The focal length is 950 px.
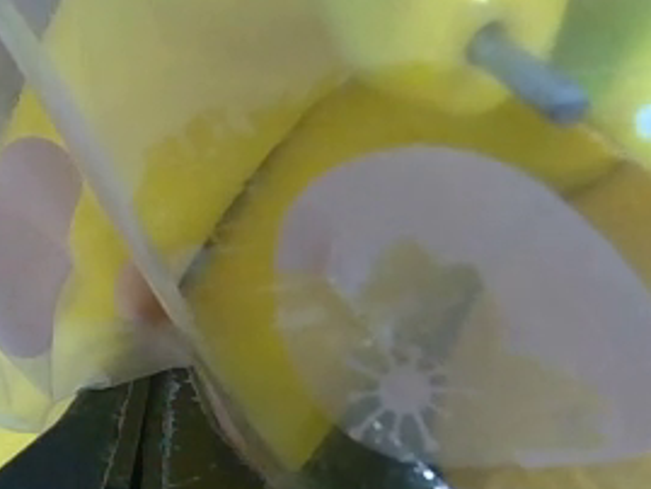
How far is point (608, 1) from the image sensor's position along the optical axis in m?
0.146

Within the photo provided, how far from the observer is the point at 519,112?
15.5 cm

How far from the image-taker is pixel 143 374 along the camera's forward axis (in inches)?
4.97

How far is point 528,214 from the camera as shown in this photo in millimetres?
159

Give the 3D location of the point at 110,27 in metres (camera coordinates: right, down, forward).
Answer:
(-0.035, -0.035, 0.149)

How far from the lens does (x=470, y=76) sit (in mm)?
152

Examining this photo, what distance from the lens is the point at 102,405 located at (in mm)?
112

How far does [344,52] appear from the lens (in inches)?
5.96

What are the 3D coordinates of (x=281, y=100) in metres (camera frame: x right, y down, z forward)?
(-0.007, -0.023, 0.153)

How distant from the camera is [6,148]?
0.521ft

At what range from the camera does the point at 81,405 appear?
111 millimetres
